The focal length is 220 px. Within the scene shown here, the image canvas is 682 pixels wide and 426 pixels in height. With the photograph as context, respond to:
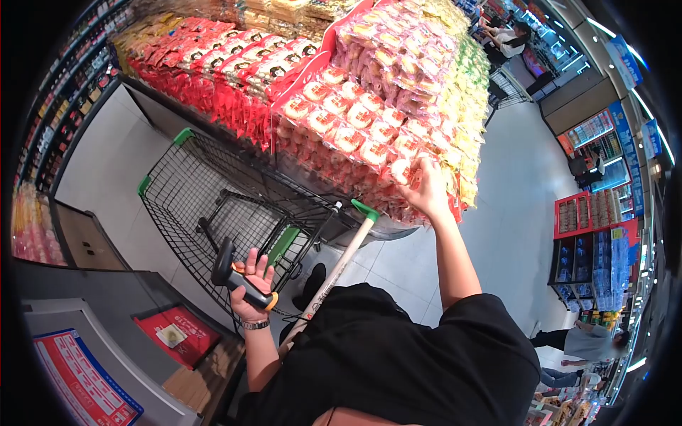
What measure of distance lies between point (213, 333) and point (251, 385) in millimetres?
859

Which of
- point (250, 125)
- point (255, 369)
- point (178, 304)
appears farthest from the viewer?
point (178, 304)

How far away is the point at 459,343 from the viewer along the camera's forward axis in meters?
0.210

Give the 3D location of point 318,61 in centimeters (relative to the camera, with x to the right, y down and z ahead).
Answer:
(-6.8, -41.0, 45.2)

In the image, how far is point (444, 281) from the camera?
1.390ft

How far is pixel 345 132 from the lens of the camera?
0.449 meters

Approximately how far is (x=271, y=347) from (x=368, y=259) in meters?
1.136

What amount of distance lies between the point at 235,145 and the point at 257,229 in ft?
1.398

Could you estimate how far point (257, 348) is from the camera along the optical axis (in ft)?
1.268

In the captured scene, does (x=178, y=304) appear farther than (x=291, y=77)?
Yes

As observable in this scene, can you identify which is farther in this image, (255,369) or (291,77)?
(291,77)

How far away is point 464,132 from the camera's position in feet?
1.827

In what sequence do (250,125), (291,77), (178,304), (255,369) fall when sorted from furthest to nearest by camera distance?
1. (178,304)
2. (250,125)
3. (291,77)
4. (255,369)

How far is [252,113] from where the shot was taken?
18.59 inches

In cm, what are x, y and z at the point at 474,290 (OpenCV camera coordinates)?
(27.6, 14.8, 39.0)

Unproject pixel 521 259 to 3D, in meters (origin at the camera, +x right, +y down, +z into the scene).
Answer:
(2.145, 0.473, 1.984)

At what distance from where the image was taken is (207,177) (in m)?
0.902

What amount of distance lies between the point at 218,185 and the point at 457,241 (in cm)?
105.1

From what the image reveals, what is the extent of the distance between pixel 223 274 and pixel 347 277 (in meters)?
1.139

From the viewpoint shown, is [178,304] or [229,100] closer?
[229,100]

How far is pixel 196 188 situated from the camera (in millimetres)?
877

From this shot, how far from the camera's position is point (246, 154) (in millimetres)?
802

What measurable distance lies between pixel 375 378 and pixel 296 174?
66.1cm
